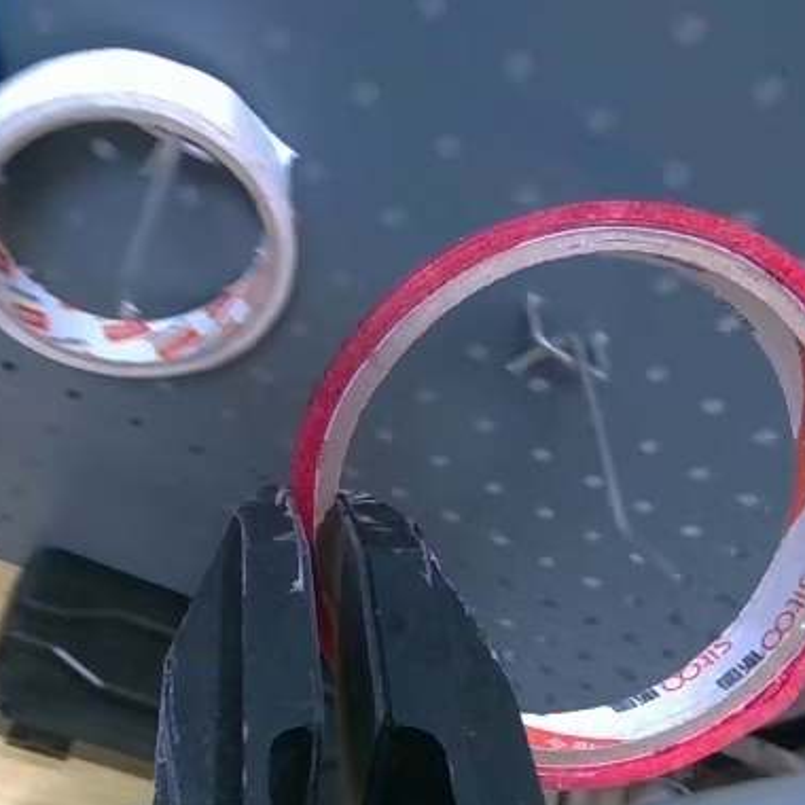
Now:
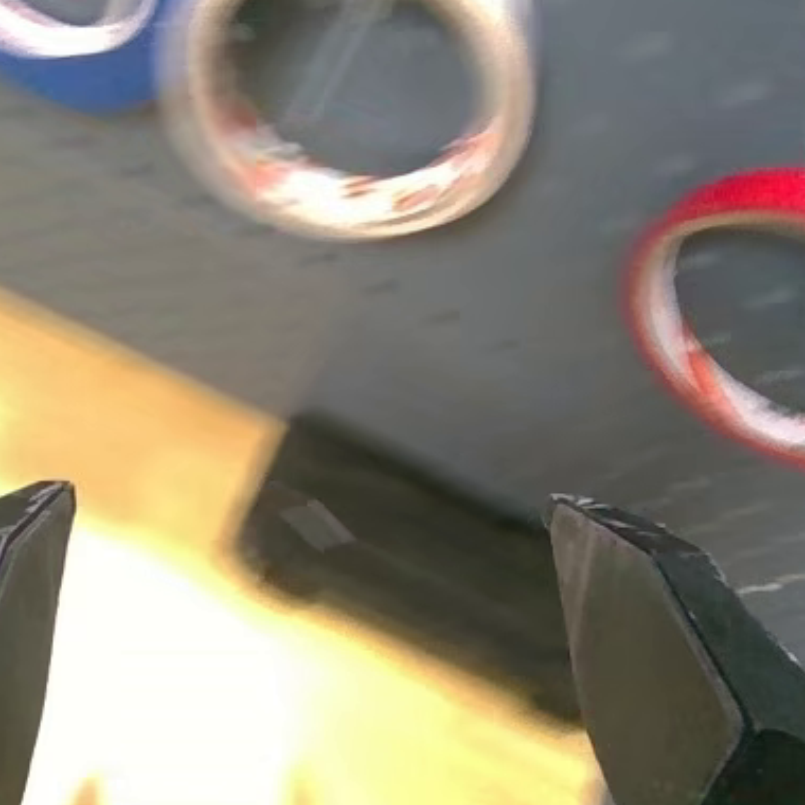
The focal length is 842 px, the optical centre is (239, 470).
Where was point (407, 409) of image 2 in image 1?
[154, 546]
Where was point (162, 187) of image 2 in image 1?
out of view
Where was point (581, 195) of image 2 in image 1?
[326, 343]
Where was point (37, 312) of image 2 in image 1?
out of view
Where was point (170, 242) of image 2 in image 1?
out of view
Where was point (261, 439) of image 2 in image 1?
out of view
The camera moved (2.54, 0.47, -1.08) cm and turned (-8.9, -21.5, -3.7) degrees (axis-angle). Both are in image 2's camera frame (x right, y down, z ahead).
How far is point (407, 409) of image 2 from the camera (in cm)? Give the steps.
Same point in image 1: (154, 546)
Lens distortion: small
Without the rotation = (154, 546) rotated by (8.9, 21.5, 3.7) degrees = (476, 419)
Disparity in x = 476 − 407 = 69 px
Pixels from centre = 476 − 239 = 237 px
Depth = (focal length × move right − pixels from centre × move ahead) / disparity = (842 × 2.54 − 237 × (-1.08)) / 69 = (2138.68 − (-255.96)) / 69 = 2394.64 / 69 = 34.7 cm
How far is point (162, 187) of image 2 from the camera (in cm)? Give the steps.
Same point in image 1: out of view, so can't triangulate
Depth ≈ 29.0 cm
